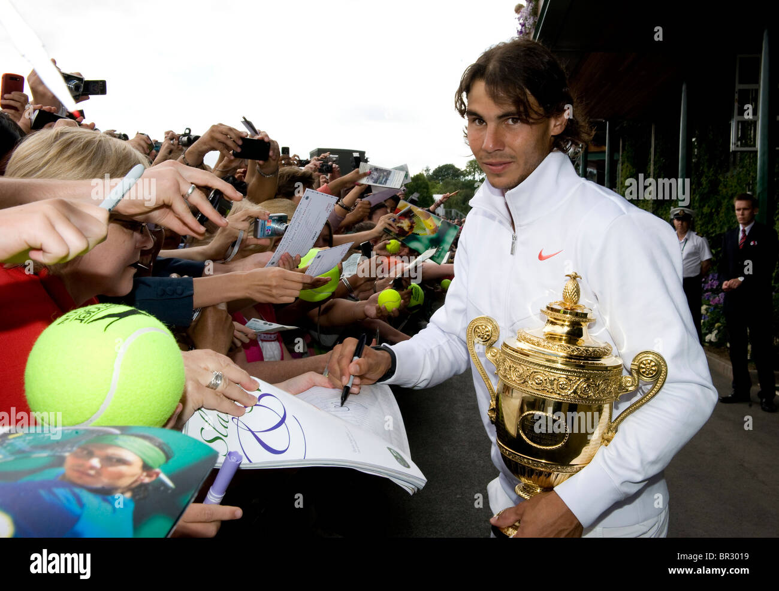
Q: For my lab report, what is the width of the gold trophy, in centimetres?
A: 25.4 centimeters
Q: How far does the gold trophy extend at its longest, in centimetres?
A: 40.0 centimeters
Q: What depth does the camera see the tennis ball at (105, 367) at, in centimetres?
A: 81.1 centimeters
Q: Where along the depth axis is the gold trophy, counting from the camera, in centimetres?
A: 109.1 centimeters
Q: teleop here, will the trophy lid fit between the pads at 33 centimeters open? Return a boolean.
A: True
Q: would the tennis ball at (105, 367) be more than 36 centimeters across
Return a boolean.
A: False
